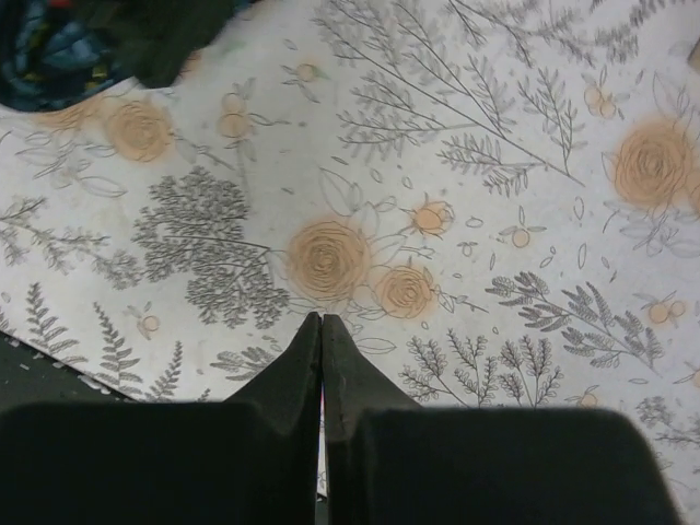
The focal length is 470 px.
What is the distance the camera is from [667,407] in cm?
26.7

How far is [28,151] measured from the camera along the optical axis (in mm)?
207

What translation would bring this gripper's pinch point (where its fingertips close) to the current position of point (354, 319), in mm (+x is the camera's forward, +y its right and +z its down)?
(89, 10, 9)

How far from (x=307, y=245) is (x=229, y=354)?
0.067 meters

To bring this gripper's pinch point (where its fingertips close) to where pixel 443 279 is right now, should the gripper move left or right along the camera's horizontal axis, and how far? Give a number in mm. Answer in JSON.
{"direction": "right", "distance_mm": 55}

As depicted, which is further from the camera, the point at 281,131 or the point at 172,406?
the point at 281,131

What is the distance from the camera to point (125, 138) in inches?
8.34

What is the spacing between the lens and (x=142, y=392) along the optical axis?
8.97 inches

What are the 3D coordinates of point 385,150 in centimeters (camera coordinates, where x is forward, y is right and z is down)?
(22.9, 1.7, -5.4)

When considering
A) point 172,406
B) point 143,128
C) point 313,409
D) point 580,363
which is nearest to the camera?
point 172,406

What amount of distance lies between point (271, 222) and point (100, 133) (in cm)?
8.8

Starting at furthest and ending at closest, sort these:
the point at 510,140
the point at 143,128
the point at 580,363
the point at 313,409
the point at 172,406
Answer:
the point at 580,363
the point at 510,140
the point at 143,128
the point at 313,409
the point at 172,406

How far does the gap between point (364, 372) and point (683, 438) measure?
0.869 ft

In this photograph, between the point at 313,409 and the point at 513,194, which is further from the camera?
the point at 513,194

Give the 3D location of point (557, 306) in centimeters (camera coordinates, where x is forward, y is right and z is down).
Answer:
(25.1, 10.8, 2.3)

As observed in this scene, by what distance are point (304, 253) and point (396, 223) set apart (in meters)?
0.047

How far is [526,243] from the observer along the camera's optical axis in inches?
9.61

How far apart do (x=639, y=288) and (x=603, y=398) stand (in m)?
0.063

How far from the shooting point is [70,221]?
0.213m

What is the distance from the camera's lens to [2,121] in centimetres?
20.4

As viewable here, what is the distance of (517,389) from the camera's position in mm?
254

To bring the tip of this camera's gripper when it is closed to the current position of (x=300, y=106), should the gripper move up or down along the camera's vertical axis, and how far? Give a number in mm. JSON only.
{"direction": "up", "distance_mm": 93}

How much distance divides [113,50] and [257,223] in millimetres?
102

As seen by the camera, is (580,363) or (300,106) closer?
(300,106)

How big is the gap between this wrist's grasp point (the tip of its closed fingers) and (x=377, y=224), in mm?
95

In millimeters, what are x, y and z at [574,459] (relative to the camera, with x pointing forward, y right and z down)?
(32, 15, 13)

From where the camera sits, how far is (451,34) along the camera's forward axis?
226 mm
